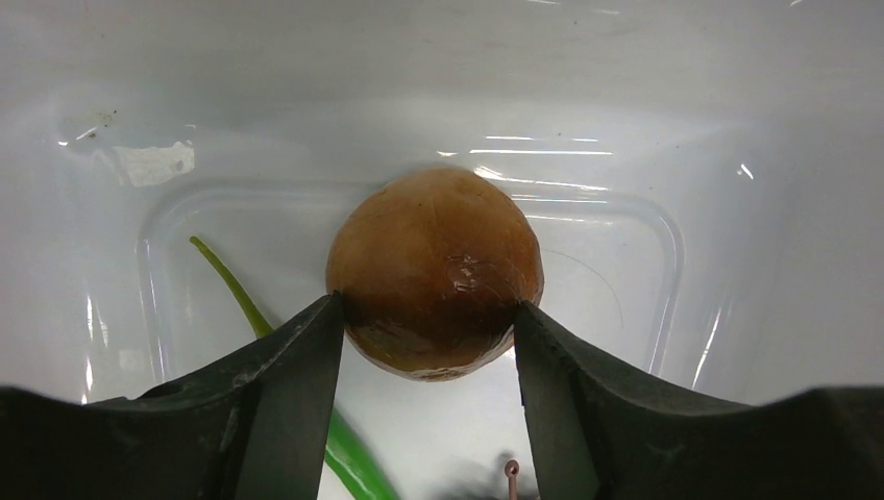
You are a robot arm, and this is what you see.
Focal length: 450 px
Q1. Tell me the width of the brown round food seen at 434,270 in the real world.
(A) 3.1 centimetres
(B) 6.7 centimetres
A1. B

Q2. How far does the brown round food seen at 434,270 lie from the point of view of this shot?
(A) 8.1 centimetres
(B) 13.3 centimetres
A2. B

